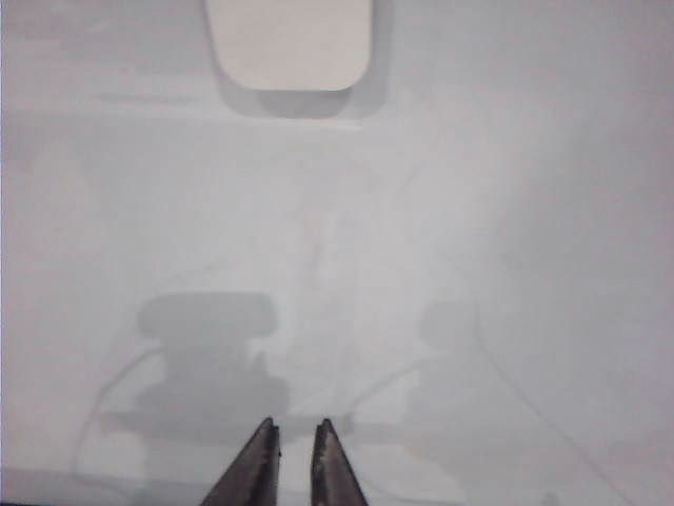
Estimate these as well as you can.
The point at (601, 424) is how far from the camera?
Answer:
~25 cm
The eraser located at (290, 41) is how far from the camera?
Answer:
~19 cm
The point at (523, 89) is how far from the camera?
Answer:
~21 cm
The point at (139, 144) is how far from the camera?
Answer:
~23 cm
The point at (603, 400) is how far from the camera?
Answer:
~25 cm
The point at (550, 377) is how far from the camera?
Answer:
~25 cm
